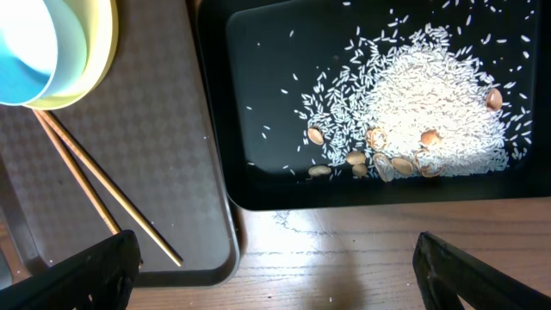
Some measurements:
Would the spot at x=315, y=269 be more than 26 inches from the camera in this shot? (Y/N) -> N
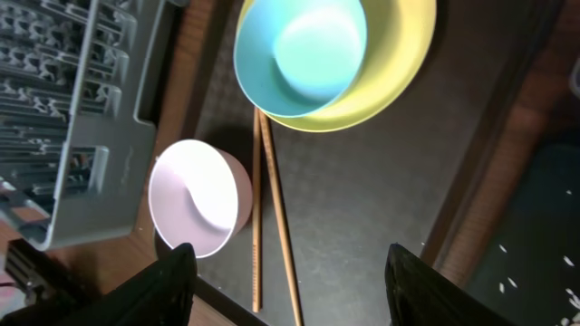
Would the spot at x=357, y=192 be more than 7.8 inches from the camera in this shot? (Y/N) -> Y
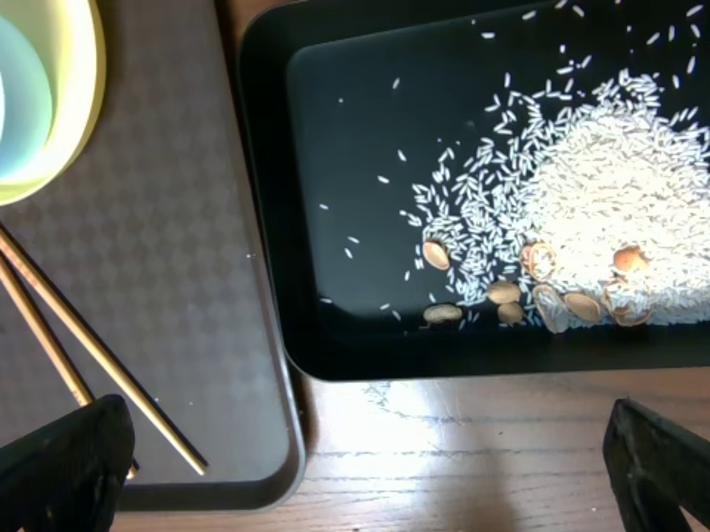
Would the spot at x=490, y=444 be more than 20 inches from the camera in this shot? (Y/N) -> N
